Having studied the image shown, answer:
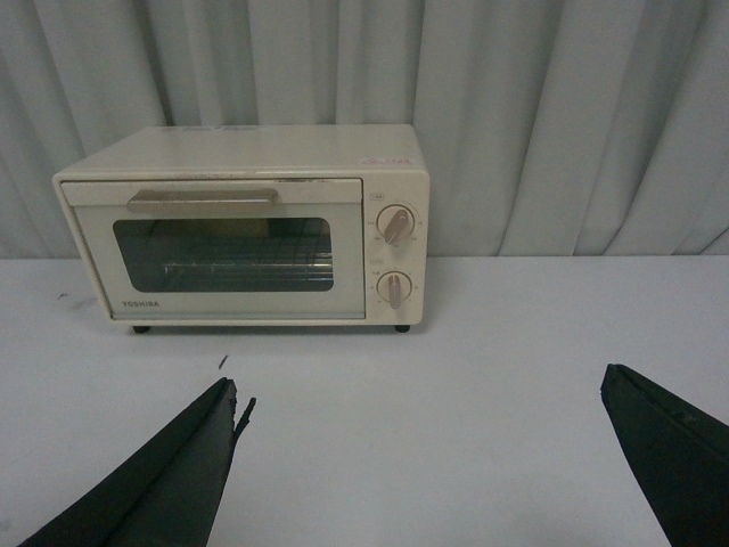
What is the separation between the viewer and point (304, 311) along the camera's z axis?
499mm

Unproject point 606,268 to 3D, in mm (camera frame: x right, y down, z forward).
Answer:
(367, -16, 687)

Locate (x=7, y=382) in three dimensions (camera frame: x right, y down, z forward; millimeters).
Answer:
(-372, 107, 466)

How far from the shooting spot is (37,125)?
57.6 centimetres

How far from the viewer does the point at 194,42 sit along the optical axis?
0.502m

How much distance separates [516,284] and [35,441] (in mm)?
582

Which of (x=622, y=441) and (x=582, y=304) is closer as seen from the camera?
(x=622, y=441)

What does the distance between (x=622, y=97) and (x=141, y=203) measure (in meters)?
0.568

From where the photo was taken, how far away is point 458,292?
0.627m

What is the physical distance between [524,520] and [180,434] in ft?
1.099

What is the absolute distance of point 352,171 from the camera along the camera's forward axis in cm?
41.3

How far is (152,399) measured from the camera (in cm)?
44.6

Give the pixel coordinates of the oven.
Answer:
(245, 222)

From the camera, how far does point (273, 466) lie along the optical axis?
377 millimetres

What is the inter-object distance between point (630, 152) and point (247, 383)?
1.862ft

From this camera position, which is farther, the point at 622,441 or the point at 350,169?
the point at 350,169

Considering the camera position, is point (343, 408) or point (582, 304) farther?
point (582, 304)

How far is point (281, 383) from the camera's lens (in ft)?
1.524
